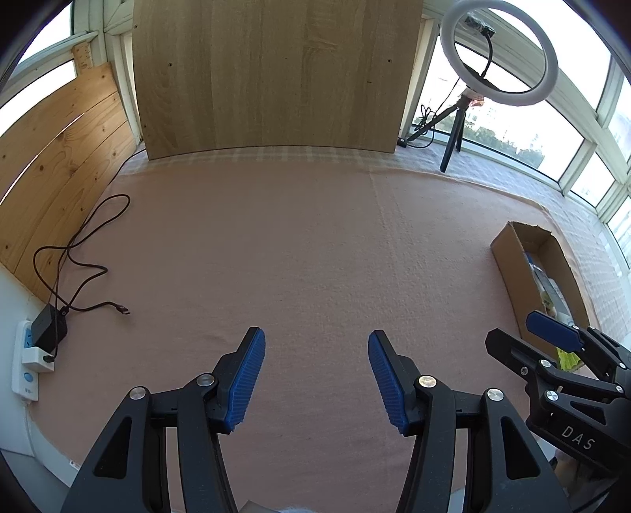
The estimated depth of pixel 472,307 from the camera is 28.5 cm.
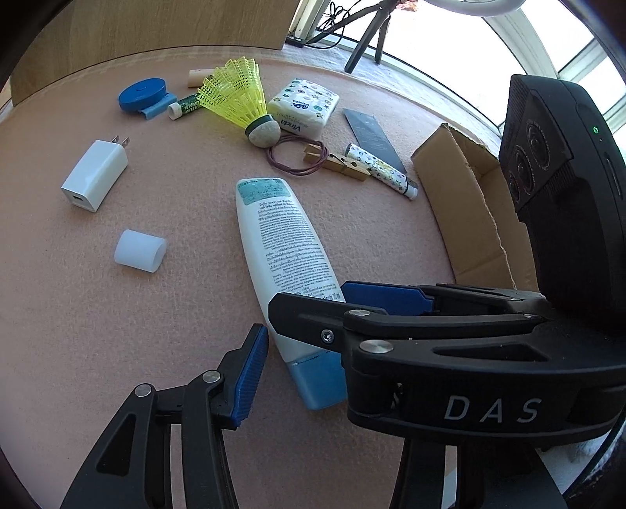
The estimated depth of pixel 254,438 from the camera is 10.9 cm.
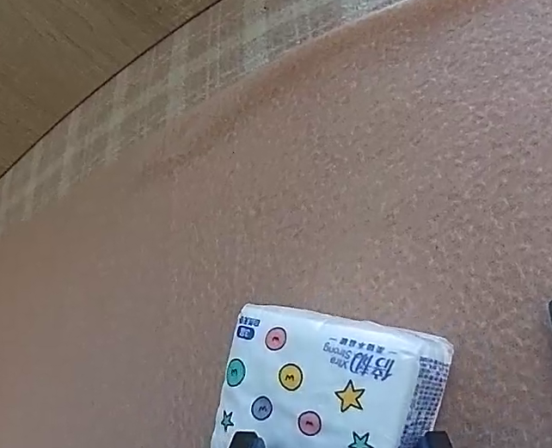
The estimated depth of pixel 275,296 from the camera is 17.0 cm.
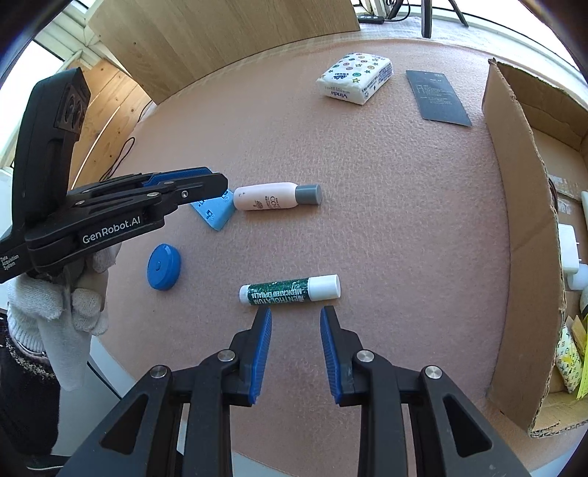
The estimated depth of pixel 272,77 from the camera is 25.8 cm.
